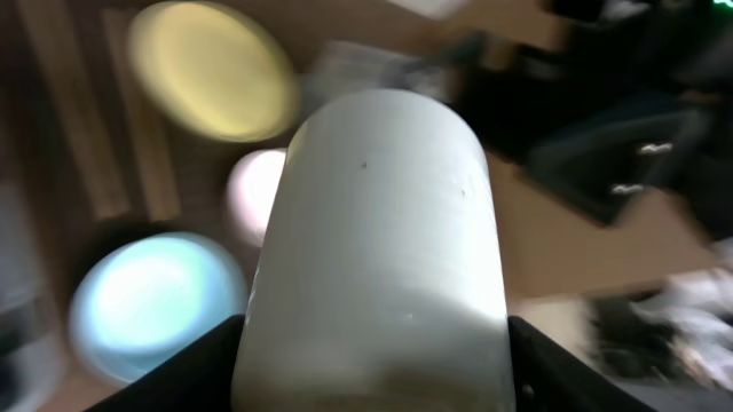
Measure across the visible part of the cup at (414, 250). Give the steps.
Actual span ~ 5.7 cm
Edges: (261, 250), (498, 250)
Apparent span = 498 - 261 = 237 px
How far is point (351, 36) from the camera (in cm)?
70.2
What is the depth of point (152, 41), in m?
0.403
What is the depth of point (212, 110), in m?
0.442
